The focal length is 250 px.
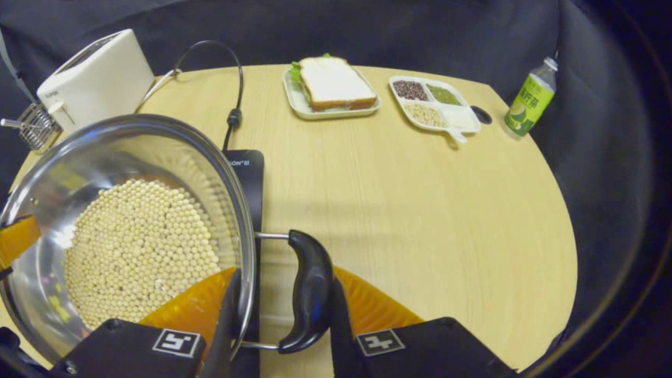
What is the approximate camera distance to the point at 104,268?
135mm

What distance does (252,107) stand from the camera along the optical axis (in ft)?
1.21

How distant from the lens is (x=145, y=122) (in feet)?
0.50

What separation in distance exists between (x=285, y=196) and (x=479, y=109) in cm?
46.5

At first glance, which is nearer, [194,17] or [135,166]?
[135,166]

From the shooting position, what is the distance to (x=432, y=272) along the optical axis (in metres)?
0.26

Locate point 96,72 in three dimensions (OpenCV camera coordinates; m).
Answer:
(-0.327, -0.191, 0.189)

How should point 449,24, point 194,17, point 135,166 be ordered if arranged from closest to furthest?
point 135,166 → point 194,17 → point 449,24

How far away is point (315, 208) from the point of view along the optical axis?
11.29 inches

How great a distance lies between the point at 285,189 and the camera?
29.5 cm

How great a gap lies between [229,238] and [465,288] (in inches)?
10.77

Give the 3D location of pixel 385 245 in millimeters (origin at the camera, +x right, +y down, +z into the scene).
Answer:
(59, 72, 274)

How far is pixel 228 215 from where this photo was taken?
5.72 inches

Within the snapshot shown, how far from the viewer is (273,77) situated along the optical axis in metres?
0.42

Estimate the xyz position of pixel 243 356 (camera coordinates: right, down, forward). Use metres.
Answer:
(-0.059, 0.149, 0.141)

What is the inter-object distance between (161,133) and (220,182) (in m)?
0.08

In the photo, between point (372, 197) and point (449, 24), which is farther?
point (449, 24)

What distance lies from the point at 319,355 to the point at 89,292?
22.4 cm

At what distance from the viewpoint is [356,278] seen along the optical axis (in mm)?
128

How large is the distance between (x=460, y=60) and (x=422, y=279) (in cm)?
70.4

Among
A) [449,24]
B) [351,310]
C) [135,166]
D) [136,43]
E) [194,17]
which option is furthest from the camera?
[449,24]

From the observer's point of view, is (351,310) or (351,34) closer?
(351,310)

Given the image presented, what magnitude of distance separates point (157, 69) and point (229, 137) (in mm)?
406
